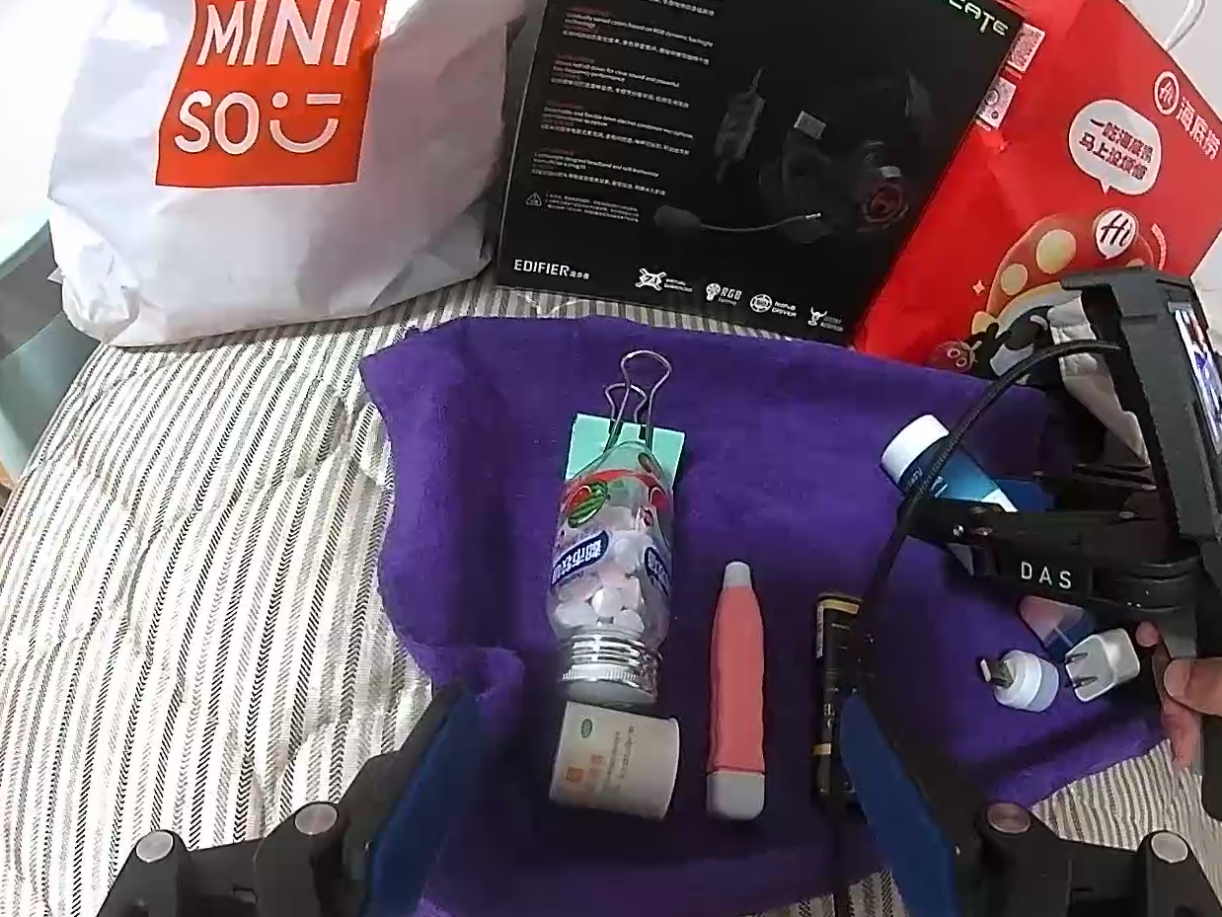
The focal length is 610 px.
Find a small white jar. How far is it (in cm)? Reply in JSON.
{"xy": [617, 762], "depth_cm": 14.6}
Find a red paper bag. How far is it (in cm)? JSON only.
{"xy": [1097, 178], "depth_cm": 21.9}
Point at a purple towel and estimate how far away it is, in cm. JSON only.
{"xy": [770, 466], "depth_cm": 26.0}
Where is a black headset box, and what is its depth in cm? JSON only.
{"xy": [751, 100], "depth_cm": 21.8}
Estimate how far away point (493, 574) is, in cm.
18.0
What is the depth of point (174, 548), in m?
0.171
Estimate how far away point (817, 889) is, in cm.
14.2
